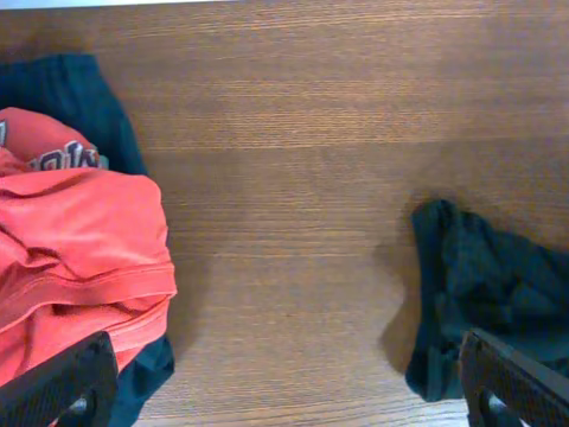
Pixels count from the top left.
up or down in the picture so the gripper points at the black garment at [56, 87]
Up
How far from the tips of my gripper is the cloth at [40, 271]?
23.2 cm
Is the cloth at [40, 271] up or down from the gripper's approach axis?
Down
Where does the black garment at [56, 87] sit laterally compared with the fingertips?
Left: 20.1 cm
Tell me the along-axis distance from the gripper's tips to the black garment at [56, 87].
27.0 cm
